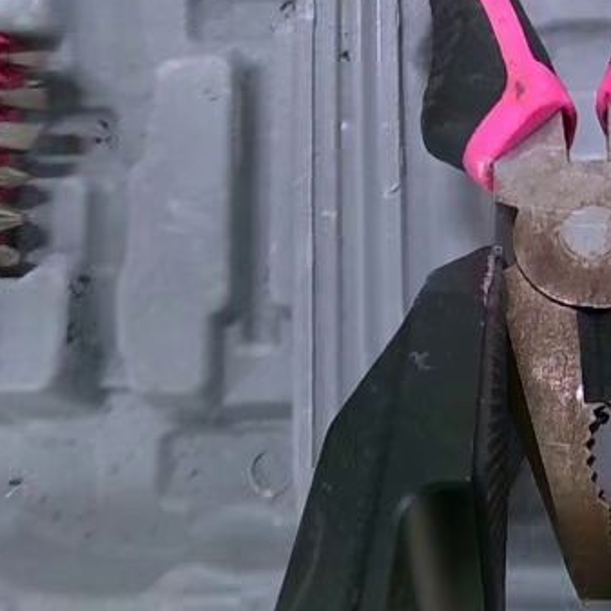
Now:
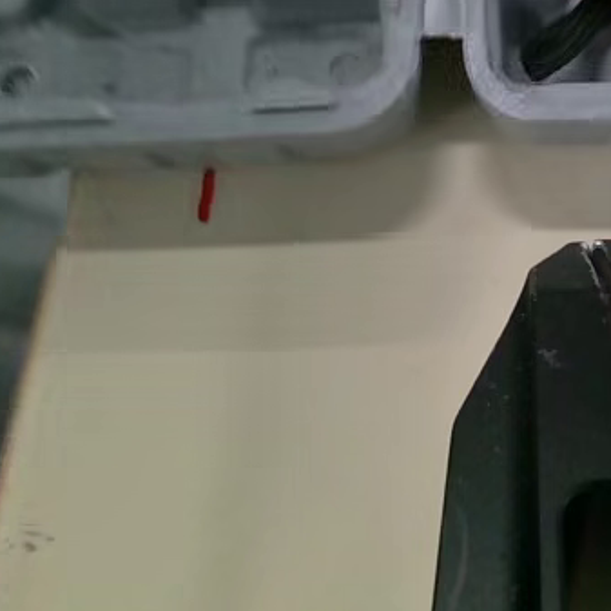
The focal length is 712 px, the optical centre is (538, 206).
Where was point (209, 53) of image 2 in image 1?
[115, 444]
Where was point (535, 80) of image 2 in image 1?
hidden
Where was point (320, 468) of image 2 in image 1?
out of view
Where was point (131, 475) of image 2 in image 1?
out of view
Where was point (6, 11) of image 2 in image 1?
out of view
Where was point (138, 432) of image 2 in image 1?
out of view
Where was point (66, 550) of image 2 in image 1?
out of view
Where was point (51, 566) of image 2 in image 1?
out of view
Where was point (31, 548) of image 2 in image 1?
out of view
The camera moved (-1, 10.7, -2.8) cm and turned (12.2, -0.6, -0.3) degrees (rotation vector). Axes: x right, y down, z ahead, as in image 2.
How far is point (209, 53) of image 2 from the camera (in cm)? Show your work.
Same point in image 1: (115, 444)
Lens distortion: too large to triangulate
Depth by eye ≈ 15.2 cm
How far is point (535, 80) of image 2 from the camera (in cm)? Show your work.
Same point in image 1: hidden, so can't triangulate
Depth by eye ≈ 15.2 cm
